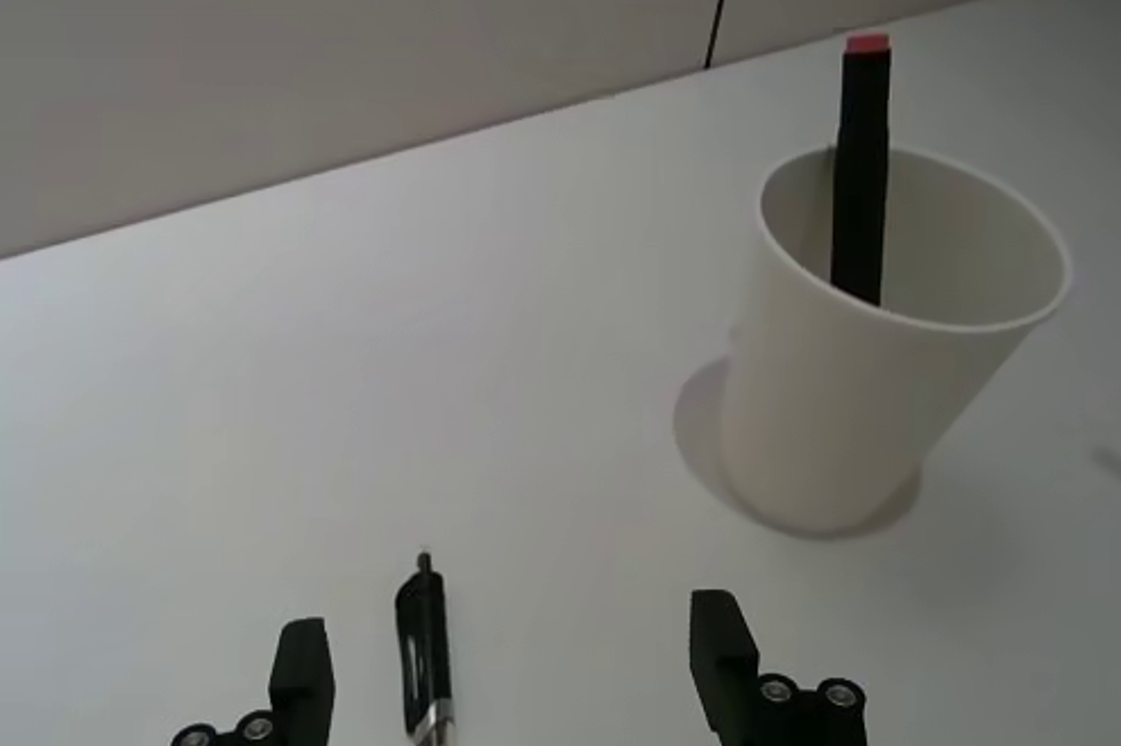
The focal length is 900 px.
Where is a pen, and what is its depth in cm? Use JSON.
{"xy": [420, 592], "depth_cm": 28.2}
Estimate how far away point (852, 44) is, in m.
0.264
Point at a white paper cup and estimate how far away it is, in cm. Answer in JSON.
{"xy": [845, 388], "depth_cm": 25.2}
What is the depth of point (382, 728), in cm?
26.7
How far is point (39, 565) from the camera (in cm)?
29.4
